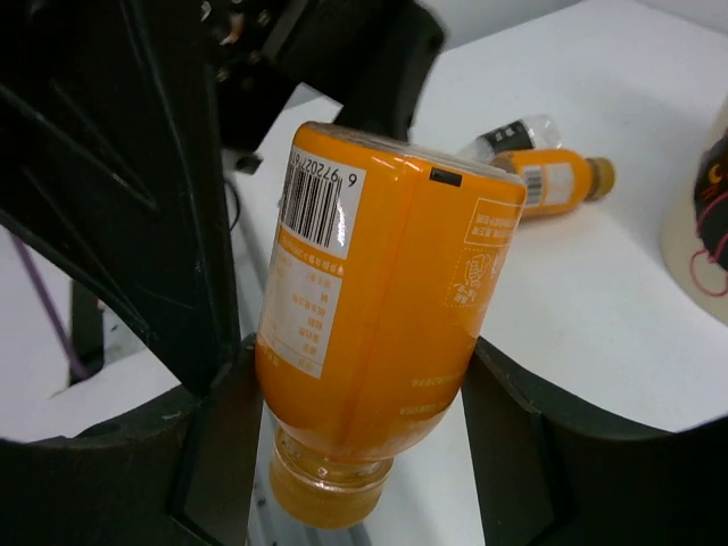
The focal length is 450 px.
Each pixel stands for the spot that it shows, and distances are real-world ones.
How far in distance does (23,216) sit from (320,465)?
0.093 m

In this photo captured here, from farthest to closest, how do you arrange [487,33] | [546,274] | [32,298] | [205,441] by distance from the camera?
[487,33] → [32,298] → [546,274] → [205,441]

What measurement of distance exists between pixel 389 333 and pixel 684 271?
1.225 feet

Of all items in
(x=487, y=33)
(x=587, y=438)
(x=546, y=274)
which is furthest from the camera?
(x=487, y=33)

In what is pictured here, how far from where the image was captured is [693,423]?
0.308 m

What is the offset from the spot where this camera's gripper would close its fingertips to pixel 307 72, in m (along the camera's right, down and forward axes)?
(-0.021, -0.100, 0.018)

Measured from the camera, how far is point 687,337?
0.349m

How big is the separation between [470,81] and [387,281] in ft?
2.067

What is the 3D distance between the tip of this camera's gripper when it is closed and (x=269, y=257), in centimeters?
34.8

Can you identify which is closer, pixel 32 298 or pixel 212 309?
pixel 212 309

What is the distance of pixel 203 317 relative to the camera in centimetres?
9.3

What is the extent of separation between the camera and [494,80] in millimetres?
635

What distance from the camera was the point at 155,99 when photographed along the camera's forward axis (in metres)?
0.086

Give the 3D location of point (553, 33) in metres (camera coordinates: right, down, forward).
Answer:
(0.290, -0.383, 0.698)

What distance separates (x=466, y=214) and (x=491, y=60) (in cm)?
67.7

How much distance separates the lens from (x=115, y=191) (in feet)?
0.305

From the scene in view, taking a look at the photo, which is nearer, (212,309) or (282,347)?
(212,309)

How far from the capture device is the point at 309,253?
10.2cm

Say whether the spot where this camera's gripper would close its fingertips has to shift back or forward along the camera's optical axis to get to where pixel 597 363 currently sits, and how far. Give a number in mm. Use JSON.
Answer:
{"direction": "forward", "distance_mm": 199}

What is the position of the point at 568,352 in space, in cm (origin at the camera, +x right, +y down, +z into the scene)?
(15.9, 6.1, 35.7)

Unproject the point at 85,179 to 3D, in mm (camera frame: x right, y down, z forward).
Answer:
(-60, -21, 94)

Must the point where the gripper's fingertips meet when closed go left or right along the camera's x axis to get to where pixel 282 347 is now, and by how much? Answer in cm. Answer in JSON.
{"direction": "left", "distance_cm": 2.0}

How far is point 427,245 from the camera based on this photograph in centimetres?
9.5

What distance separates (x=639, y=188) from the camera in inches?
18.09

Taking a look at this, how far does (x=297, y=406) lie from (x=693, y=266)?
0.376 m

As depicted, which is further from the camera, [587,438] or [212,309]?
[212,309]

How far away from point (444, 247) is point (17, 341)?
0.526 metres
